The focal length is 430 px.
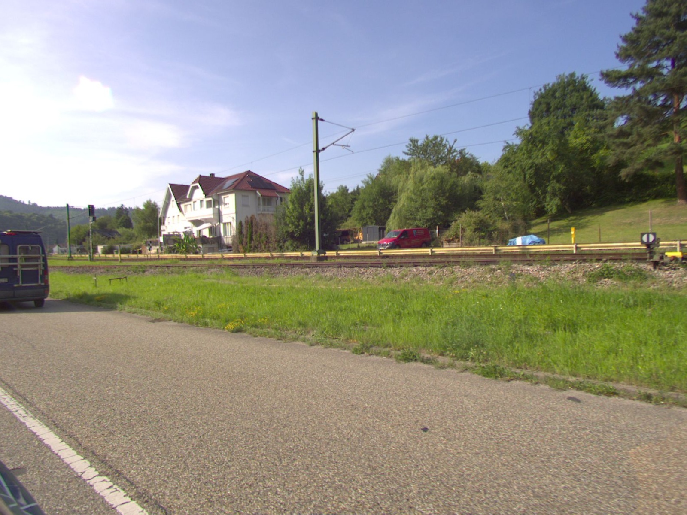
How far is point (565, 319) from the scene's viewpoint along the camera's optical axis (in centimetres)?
674

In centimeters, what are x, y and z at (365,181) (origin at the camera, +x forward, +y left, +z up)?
(5880, -297, 1009)

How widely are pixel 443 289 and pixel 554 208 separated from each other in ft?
108

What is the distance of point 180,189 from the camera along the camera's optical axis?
74362mm

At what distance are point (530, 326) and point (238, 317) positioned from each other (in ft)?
19.2

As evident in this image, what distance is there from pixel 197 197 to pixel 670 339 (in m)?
64.1

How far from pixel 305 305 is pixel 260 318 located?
4.06 ft

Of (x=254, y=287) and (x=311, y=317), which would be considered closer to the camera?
(x=311, y=317)

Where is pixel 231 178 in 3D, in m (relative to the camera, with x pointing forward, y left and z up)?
(67.52, 17.82, 12.24)

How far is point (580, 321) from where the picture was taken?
667cm

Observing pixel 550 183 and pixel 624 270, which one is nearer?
pixel 624 270

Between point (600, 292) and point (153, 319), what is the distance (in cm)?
1040

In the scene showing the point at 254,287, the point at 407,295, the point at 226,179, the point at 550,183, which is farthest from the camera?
the point at 226,179

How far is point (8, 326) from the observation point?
1034cm

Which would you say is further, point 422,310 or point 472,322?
point 422,310

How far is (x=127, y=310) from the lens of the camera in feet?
41.9

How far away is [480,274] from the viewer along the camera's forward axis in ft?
42.3

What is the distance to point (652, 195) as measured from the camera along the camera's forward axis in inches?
1571

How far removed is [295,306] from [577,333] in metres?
5.75

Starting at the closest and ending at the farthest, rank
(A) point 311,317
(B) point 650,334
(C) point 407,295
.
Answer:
(B) point 650,334 → (A) point 311,317 → (C) point 407,295

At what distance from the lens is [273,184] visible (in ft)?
212

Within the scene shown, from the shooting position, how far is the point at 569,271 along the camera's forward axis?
451 inches

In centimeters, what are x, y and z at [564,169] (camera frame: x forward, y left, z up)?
(3953, -2014, 782)
